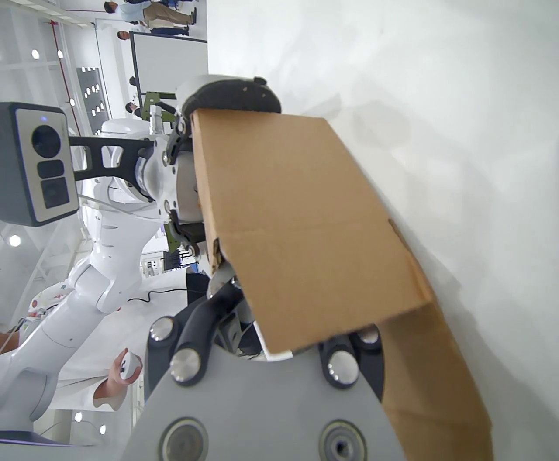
Question: i need the depth for the spot at 436,349
Answer: 3.2 inches.

Question: Along the viewing direction, how far away is the spot at 203,123?
Answer: 3.8 inches.

Question: I'd like to know which is nearer the camera: the spot at 255,172 or the spot at 364,351.
Answer: The spot at 364,351.

Question: So how far is the spot at 364,351 from the spot at 255,172?
Answer: 3.0 inches.

Question: What is the distance between the camera and the spot at 430,77?
Answer: 2.9 inches.

Question: What's the distance between the spot at 430,77 and the spot at 203,123?
Answer: 3.8 inches.

